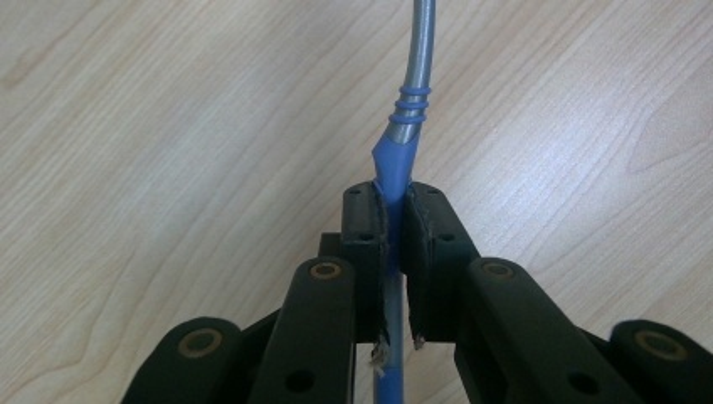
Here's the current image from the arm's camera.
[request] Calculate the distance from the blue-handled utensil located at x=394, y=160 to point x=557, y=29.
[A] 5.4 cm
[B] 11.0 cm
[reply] [B] 11.0 cm
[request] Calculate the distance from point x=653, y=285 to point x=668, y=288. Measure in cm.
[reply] 0.6 cm.
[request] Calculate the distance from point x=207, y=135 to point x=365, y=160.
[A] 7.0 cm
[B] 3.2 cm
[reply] [A] 7.0 cm
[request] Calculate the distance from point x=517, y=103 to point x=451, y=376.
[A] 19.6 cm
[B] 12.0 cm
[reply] [B] 12.0 cm
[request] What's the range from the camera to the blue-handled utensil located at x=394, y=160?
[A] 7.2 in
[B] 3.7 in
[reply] [B] 3.7 in
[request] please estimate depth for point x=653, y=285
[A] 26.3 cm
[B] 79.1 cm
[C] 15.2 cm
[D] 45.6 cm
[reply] [C] 15.2 cm
